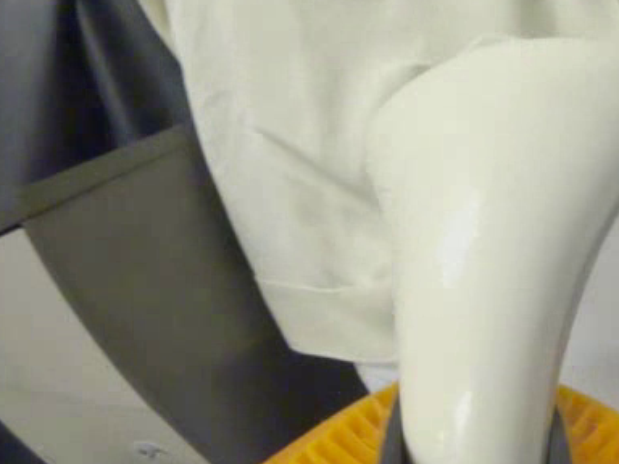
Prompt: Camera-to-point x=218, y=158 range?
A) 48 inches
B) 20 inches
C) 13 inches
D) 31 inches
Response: C)

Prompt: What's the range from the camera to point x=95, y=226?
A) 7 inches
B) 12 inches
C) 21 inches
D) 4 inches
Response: B)

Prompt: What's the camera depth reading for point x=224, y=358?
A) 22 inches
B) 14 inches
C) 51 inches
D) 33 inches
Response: B)

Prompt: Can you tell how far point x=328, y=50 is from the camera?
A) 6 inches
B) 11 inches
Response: B)

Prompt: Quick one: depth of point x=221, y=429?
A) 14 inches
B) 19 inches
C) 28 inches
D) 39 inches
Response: A)

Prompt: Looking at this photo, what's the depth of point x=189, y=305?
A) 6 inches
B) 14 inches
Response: B)

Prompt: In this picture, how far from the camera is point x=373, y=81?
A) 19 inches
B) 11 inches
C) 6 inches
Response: B)

